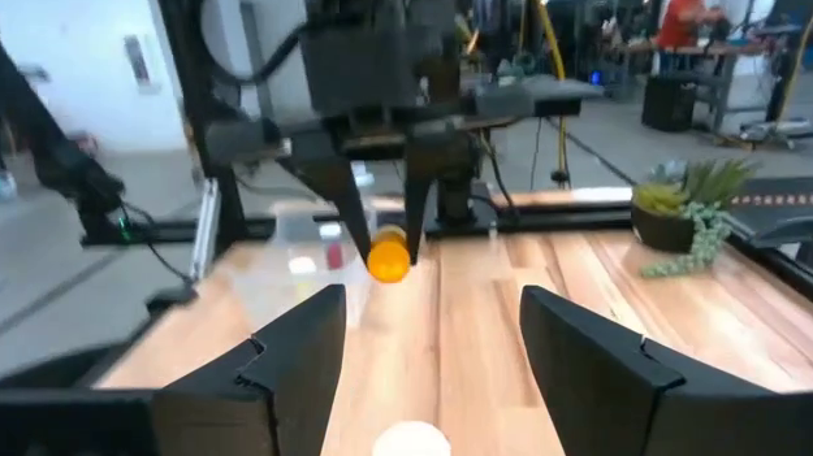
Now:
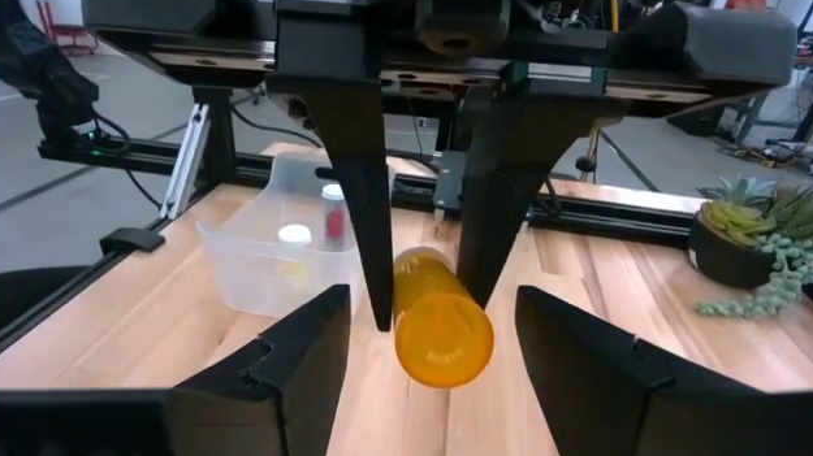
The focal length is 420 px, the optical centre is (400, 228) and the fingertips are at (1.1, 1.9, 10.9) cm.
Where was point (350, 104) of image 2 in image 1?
[330, 170]
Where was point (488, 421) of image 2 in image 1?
[472, 377]
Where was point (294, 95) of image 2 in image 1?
[300, 171]
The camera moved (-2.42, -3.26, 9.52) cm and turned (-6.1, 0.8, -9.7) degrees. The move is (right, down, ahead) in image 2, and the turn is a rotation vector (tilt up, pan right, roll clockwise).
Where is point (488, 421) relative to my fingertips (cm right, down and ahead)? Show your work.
Same point in image 1: (472, 377)
Lens distortion: small
Without the rotation = (472, 377) rotated by (6.1, -0.8, 9.7) degrees = (442, 337)
Shift in y = 337 - 421 = -84 px
Pixels from centre = 337 - 228 = 109 px
Depth = (focal length * move down - pixels from centre * move ahead) / shift = (420 * (-3.26) - 109 * 9.52) / (-84) = (-1369.2 - 1037.68) / (-84) = -2406.88 / (-84) = 28.7 cm
Right of the camera = (x - centre x) * depth / focal length = (488 - 400) * 28.7 / 420 = 6.0 cm
Down from the camera = (y - centre y) * depth / focal length = (421 - 228) * 28.7 / 420 = 13.2 cm
From the fingertips = (right, down, depth) - fingertips = (6.0, 13.2, 28.7) - (1.1, 1.9, 10.9) = (4.9, 11.3, 17.8) cm
Between the fingers? no
